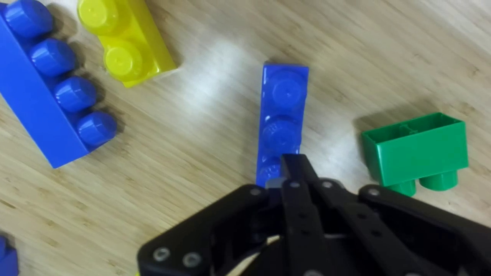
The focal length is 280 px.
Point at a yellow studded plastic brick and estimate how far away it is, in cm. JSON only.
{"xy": [116, 19], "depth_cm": 18.1}
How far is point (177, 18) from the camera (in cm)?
22.4
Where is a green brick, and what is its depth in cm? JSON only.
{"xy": [415, 148], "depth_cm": 21.0}
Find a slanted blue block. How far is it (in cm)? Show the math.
Pixel: (285, 78)
Endpoints: (259, 124), (302, 127)
Span in pixels = √((302 - 259)² + (127 - 124)²) = 43 px
Real span ≈ 3.0 cm
Distance = focal length × real span / span in pixels = 280 × 3.0 / 43 = 19.5 cm
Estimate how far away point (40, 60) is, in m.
0.214
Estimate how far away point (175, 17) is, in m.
0.223
